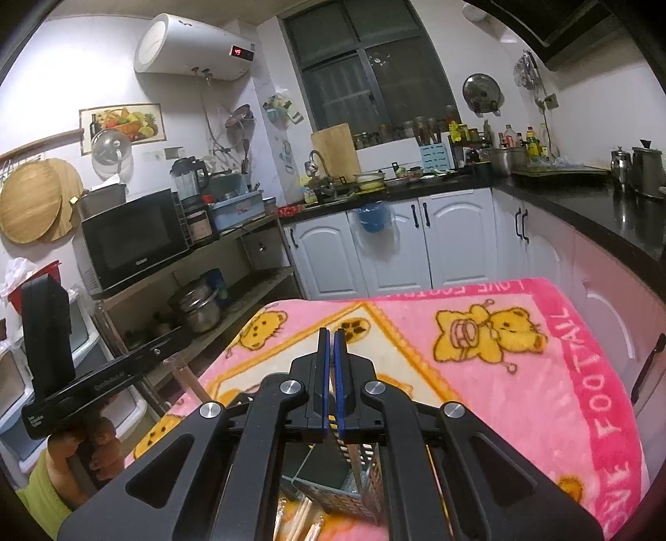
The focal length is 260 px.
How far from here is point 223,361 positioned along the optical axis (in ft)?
1.775

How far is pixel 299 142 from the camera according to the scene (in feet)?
6.092

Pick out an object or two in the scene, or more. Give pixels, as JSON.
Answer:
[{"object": "slim wooden chopstick", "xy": [354, 462]}]

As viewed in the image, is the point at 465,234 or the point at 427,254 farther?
the point at 427,254

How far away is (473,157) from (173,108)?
1964mm

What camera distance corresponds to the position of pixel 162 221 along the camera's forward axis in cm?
78.2

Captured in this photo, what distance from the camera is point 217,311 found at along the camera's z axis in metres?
1.065

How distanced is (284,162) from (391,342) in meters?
1.737

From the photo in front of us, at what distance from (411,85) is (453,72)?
1.168ft

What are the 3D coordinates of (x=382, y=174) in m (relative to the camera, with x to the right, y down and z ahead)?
(0.355, -0.682, 1.636)

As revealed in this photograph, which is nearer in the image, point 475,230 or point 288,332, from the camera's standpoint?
point 288,332

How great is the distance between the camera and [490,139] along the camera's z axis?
1.287m

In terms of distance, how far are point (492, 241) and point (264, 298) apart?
1400 mm

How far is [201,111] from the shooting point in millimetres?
1348

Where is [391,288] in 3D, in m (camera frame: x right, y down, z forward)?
(0.369, 0.091, 1.527)

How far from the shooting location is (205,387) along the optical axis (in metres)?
0.458

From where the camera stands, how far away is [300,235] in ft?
5.144

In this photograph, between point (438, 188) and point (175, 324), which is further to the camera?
point (438, 188)
